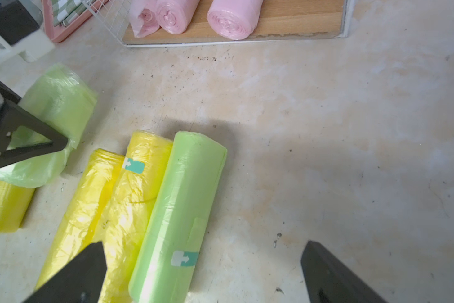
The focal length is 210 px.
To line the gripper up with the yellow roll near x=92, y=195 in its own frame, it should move 11 centimetres to the left and 6 centimetres down.
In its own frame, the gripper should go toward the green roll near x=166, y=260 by 3 centimetres to the left and 6 centimetres down.
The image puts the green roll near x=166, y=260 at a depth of 15 centimetres.
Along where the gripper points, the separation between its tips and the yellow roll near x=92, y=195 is 9 centimetres.
